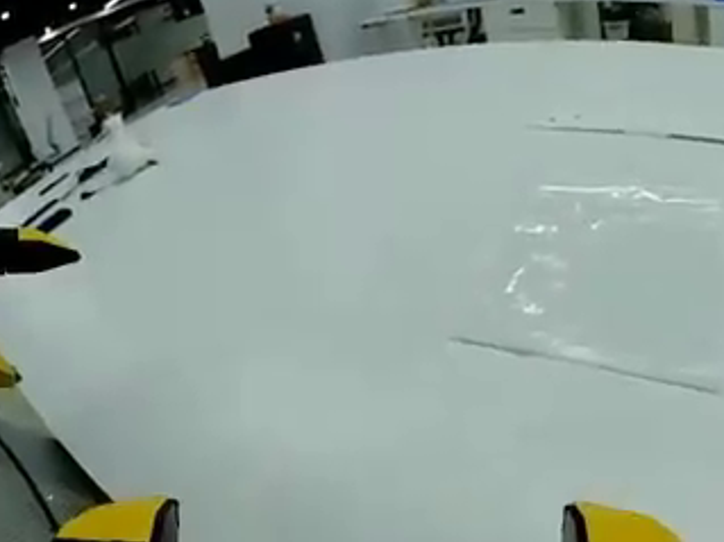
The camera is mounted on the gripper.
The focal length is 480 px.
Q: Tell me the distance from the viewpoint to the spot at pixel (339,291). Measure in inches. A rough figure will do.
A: 15in.
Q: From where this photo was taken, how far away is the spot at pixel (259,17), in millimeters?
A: 2666mm.
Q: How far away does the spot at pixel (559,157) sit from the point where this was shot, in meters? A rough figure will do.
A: 0.48m.
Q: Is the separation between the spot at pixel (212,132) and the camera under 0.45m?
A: No.
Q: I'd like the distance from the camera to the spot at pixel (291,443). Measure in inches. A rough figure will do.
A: 11in.
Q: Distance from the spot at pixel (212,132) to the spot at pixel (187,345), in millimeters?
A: 775mm.
